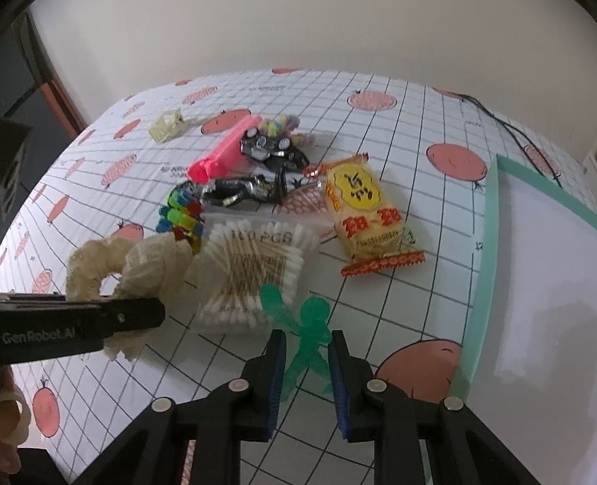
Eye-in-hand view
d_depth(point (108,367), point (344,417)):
8.1 centimetres
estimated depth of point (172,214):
16.9 centimetres
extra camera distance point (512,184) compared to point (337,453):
7.6 centimetres
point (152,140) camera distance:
33.8 centimetres
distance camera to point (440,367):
12.3 centimetres
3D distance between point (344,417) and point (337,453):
7.4 centimetres
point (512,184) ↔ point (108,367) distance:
40.0 centimetres
